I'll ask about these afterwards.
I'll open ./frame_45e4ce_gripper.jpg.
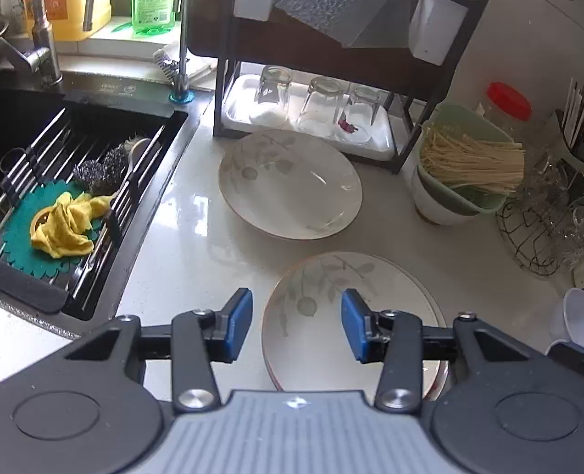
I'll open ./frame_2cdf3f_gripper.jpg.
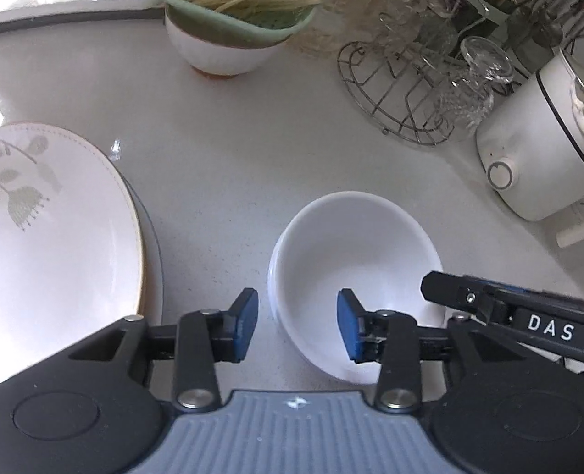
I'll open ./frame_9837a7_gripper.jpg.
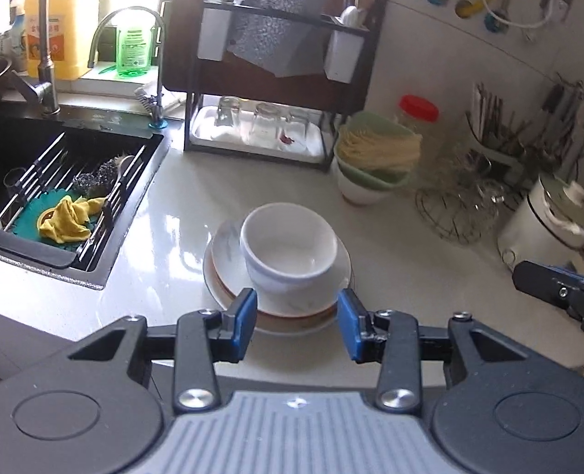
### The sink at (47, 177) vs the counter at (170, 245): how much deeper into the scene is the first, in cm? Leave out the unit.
11.4

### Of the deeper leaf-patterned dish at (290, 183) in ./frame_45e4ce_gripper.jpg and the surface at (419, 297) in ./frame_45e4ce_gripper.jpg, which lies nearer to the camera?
surface at (419, 297) in ./frame_45e4ce_gripper.jpg

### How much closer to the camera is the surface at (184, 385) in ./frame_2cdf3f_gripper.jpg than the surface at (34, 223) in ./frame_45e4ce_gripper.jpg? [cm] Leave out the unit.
36.7

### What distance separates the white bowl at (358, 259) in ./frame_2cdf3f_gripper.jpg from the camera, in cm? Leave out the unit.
22.2

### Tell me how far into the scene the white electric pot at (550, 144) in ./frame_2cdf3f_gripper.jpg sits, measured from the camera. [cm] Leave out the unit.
29.6

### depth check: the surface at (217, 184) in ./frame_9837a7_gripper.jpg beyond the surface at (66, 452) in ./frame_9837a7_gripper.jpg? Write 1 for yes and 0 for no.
1

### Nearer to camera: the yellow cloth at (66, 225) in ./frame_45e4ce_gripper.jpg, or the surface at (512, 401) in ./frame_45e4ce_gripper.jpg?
surface at (512, 401) in ./frame_45e4ce_gripper.jpg

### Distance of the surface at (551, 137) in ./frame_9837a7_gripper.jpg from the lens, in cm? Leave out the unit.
68.9

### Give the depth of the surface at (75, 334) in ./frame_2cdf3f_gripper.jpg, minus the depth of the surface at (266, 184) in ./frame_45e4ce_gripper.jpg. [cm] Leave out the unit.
-28.7

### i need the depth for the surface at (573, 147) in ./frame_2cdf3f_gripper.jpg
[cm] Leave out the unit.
27.3

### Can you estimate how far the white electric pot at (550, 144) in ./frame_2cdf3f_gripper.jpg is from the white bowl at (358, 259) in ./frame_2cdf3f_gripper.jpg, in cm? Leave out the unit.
28.3

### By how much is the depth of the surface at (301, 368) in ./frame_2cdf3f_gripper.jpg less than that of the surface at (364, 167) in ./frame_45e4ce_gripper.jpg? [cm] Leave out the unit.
29.7

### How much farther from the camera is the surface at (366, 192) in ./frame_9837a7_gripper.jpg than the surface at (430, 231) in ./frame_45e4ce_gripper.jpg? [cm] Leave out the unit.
10.6

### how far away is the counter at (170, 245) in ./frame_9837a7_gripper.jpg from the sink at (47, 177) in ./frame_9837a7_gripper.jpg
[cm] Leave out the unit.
39.6

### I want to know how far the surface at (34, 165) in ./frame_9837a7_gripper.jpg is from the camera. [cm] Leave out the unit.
54.4

